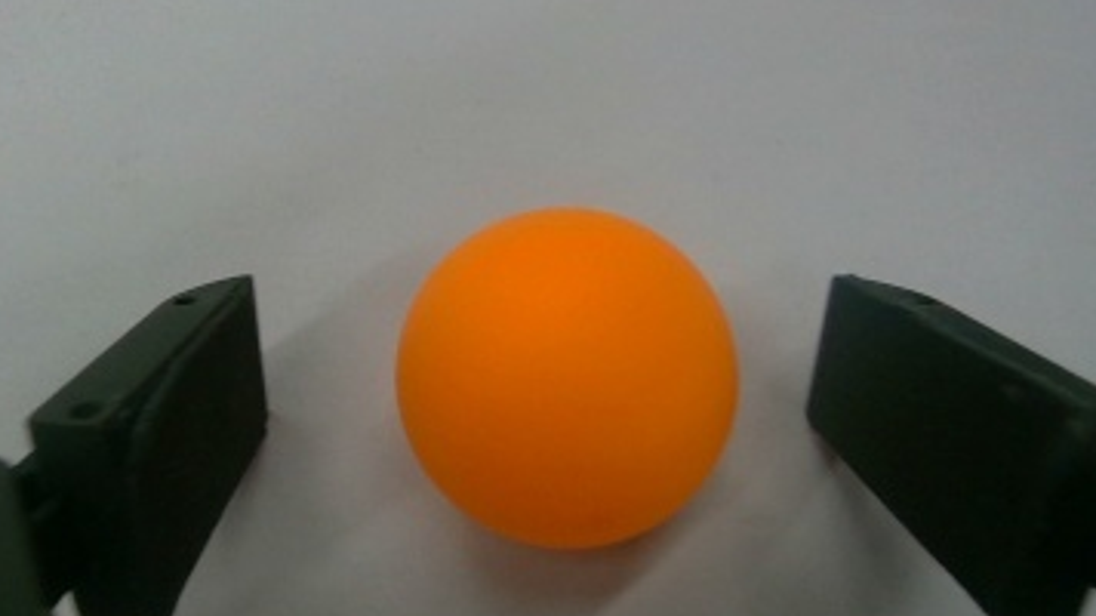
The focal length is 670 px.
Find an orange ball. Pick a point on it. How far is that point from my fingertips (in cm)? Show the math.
Where the fingertips would meet: pixel (528, 343), depth ≈ 11.2 cm
Orange ball: pixel (564, 371), depth ≈ 6.6 cm
Ahead = object depth − fingertip depth = 6.6 − 11.2 = -4.6 cm
Right of the fingertips ≈ -0.1 cm
Down from the fingertips ≈ 0.0 cm
Distance = √(ahead² + right² + down²) = √((-4.6)² + (-0.1)² + 0.0²) = 4.6 cm
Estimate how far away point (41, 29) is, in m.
0.138
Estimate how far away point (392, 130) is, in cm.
12.3
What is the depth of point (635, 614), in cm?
8.6
